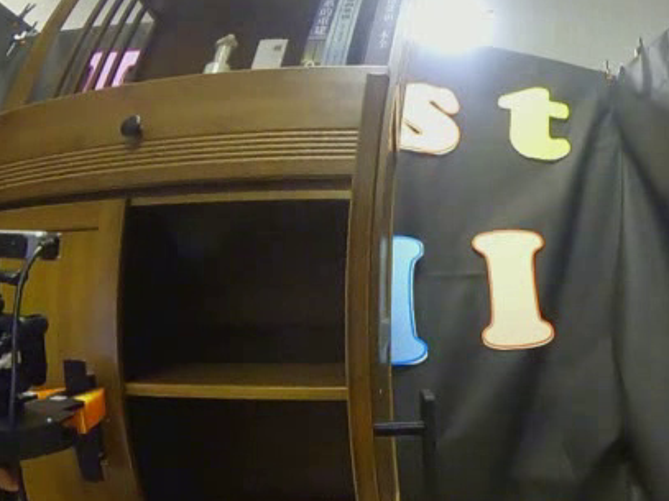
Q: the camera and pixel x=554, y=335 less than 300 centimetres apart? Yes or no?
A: yes
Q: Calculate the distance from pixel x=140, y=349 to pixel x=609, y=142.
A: ~132 centimetres
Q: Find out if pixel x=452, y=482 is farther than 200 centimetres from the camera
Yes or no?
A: no
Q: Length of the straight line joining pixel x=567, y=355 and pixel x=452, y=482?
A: ~46 centimetres
